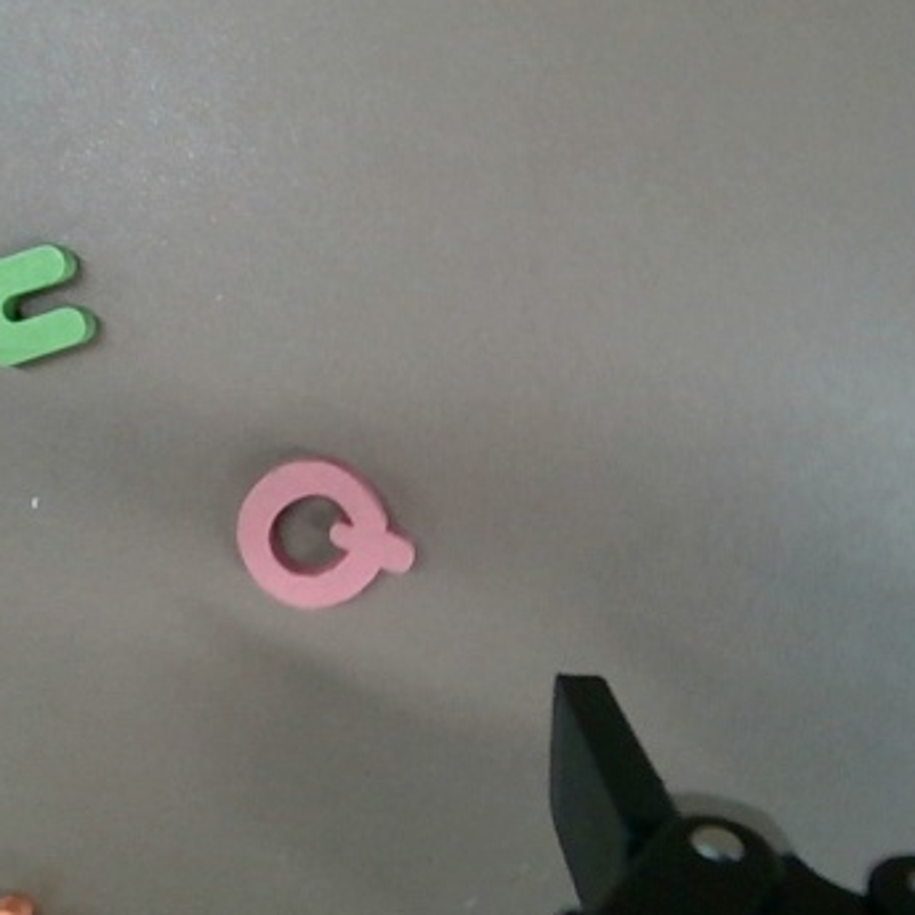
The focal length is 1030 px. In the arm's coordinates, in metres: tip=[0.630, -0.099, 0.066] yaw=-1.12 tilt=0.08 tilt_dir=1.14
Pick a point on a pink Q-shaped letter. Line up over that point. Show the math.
Pink Q-shaped letter: pixel (363, 535)
Spot straight below the gripper: (299, 610)
Gap right in the image ~ 0.015 m
Gap up in the image ~ 0.019 m
Image right, in the arm's axes = (cos(yaw), sin(yaw)) = (cos(-1.12), sin(-1.12)) = (0.436, -0.900)
Image up, in the arm's axes = (-sin(yaw), cos(yaw)) = (0.900, 0.436)
Move = gap right * image right + gap up * image up = 0.015 * (0.436, -0.900) + 0.019 * (0.900, 0.436) = (0.024, -0.005) m
Target = tip + move = (0.630, -0.099) + (0.024, -0.005) = (0.654, -0.104) m
Length of the move = sqrt(0.024**2 + (-0.005)**2) = 0.025 m
Lined up already (within 0.02 m)? 0.025 >= 0.02, so no
